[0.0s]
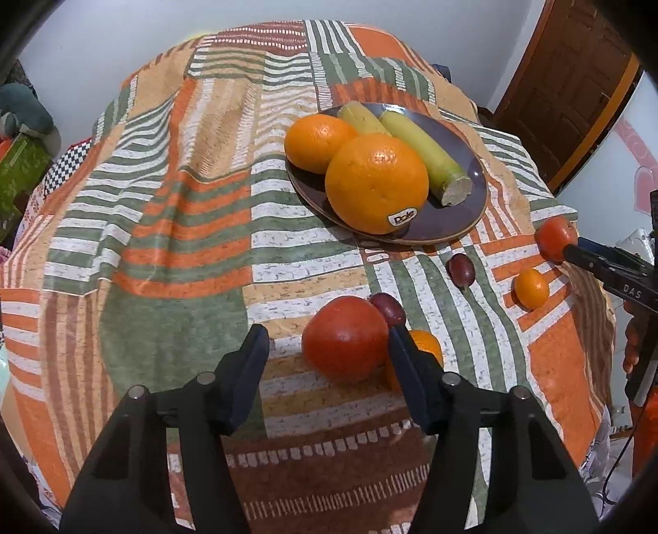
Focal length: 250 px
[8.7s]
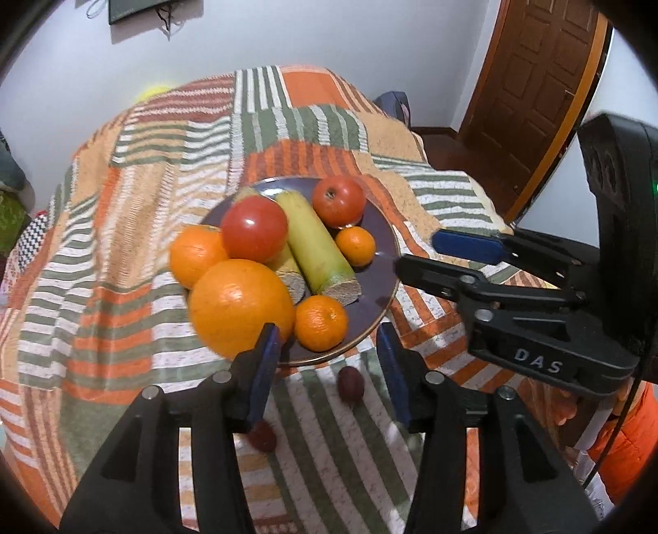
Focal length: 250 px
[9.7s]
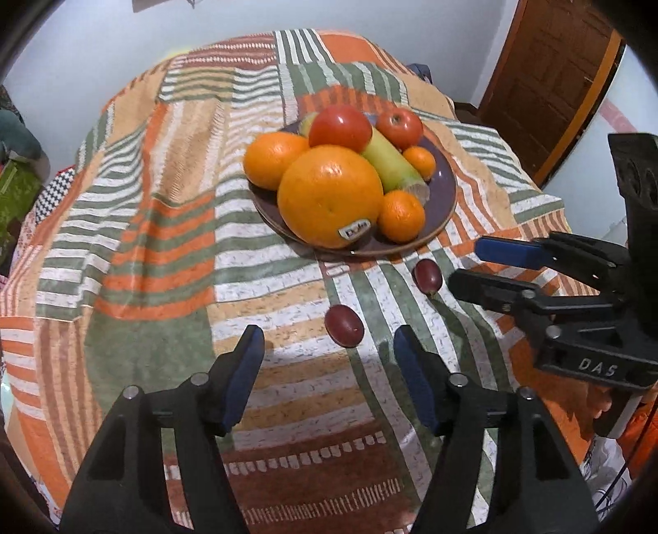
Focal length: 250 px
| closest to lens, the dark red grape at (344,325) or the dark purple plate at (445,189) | the dark red grape |
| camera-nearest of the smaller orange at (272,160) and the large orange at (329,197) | the large orange |
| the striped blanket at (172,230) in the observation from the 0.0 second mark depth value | 0.17 m |
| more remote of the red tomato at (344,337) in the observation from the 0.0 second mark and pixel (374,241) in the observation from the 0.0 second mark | pixel (374,241) in the observation from the 0.0 second mark |
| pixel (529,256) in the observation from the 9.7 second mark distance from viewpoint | 0.13 m |
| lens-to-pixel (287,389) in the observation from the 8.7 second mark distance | 0.16 m |
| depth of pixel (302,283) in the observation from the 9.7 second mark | 0.17 m |
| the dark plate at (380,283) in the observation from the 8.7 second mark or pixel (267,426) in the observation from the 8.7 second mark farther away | the dark plate at (380,283) in the observation from the 8.7 second mark |
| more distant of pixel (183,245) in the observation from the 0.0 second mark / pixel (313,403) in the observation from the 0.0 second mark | pixel (183,245) in the observation from the 0.0 second mark |
